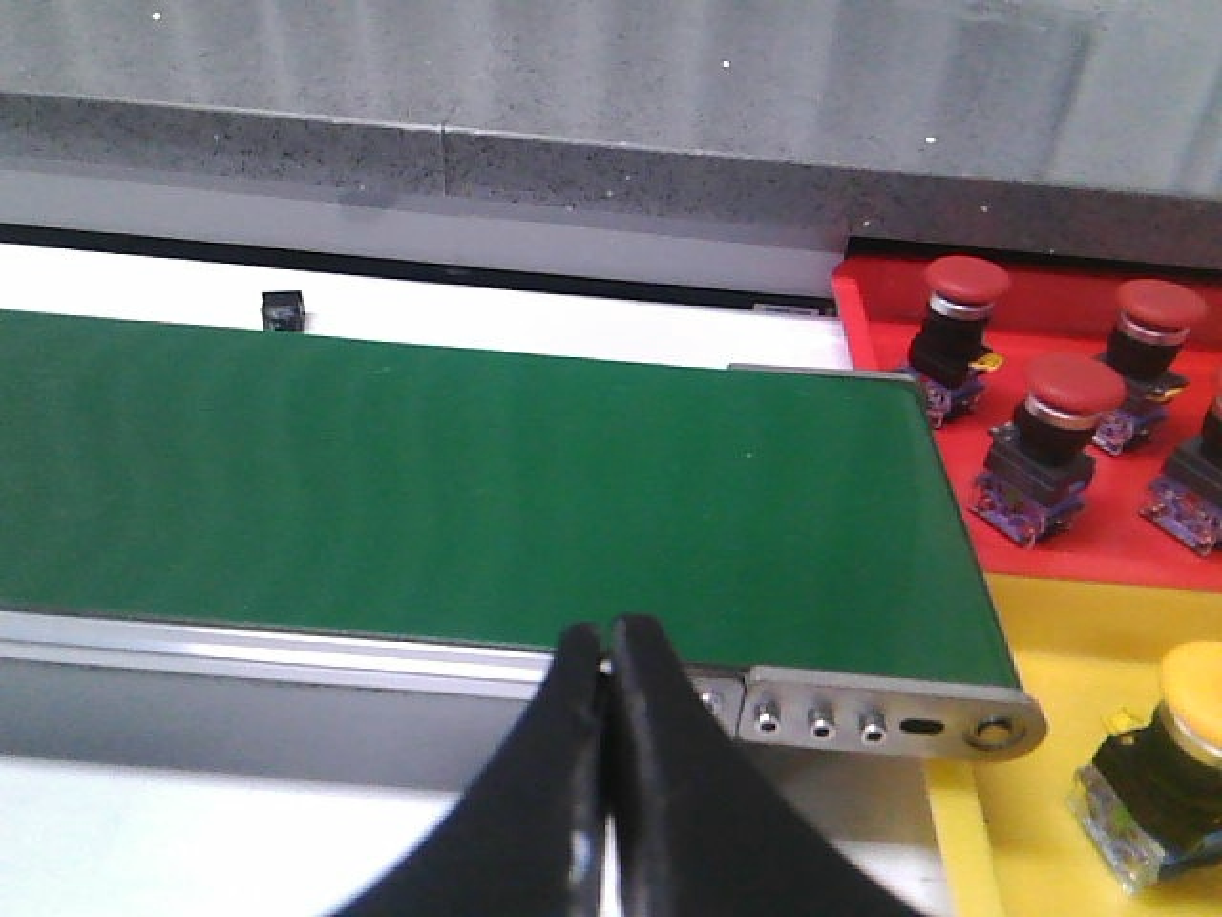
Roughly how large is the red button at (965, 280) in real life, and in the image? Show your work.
True size ≈ 3.6 cm
Edges: (927, 280), (1009, 280)
Size in pixels = 1009 − 927 = 82 px
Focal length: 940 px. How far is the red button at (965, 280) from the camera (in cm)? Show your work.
Distance = focal length × true size ÷ size in pixels = 940 × 3.6 ÷ 82 = 41.3 cm
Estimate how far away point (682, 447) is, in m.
0.332
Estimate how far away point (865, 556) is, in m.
0.294
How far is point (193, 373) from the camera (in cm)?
35.1
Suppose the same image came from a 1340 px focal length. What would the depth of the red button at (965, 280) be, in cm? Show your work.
Distance = focal length × true size ÷ size in pixels = 1340 × 3.6 ÷ 82 = 58.8 cm
